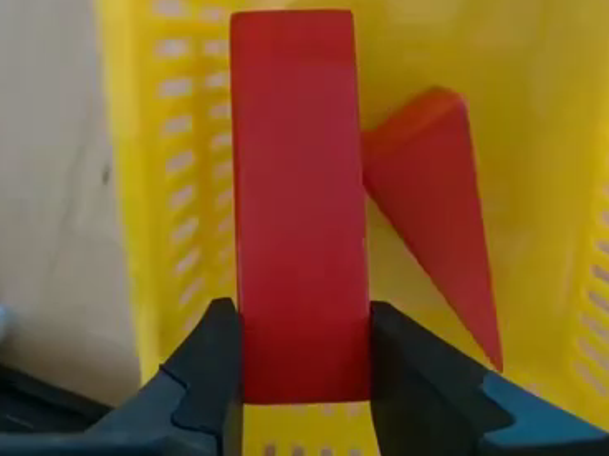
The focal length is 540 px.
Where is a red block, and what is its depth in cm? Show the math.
Position in the image: (298, 147)
Edge pixels: (293, 12), (307, 402)
Apparent size = √((307 − 293)² + (402 − 12)²) = 390 px
Actual size ≈ 6.9 cm
Distance = focal length × actual size / apparent size = 540 × 6.9 / 390 = 9.6 cm
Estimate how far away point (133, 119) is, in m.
0.086
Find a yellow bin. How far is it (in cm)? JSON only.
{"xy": [596, 33], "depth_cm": 12.5}
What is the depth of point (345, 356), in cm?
9.2
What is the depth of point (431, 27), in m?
0.128
